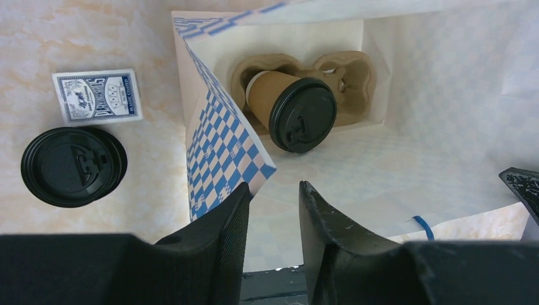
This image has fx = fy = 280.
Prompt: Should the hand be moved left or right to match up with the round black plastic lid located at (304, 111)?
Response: right

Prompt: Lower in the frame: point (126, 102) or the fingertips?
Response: the fingertips

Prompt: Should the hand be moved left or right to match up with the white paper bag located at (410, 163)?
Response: right

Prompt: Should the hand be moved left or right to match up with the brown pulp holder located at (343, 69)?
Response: right

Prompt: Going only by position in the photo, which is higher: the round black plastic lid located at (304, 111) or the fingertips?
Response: the round black plastic lid located at (304, 111)

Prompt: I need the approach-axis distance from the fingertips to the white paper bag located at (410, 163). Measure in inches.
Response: 4.4 in

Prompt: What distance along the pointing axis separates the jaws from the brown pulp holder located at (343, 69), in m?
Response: 0.262 m

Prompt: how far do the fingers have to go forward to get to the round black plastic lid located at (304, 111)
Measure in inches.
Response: 5.9 in

